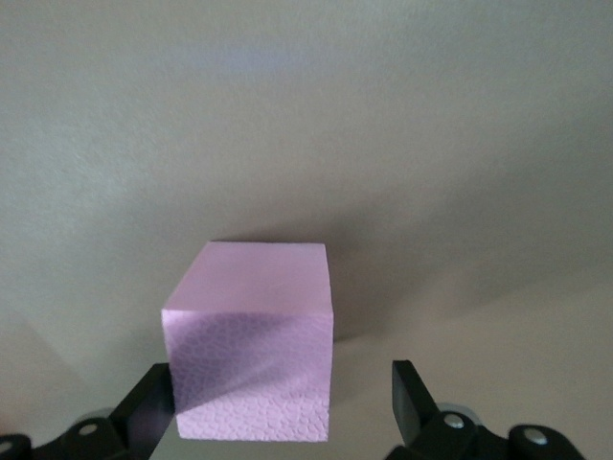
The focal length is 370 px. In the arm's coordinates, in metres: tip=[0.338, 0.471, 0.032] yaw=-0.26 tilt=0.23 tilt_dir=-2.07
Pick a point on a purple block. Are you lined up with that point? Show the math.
Purple block: at (247, 320)
Where the gripper would land: (284, 366)
Error right in the image ≈ -0.009 m
Error up in the image ≈ 0.041 m
Image right, in the arm's axes = (cos(yaw), sin(yaw)) = (cos(-0.26), sin(-0.26)) = (0.966, -0.257)
Image up, in the arm's axes = (-sin(yaw), cos(yaw)) = (0.257, 0.966)
Move = error right · image right + error up · image up = -0.009 · (0.966, -0.257) + 0.041 · (0.257, 0.966) = (0.002, 0.042) m
New position = tip + move = (0.338, 0.471) + (0.002, 0.042) = (0.340, 0.513) m
Distance to move = √(0.002² + 0.042²) = 0.042 m
Lined up (within 0.02 m)? 0.042 ≥ 0.02, so no
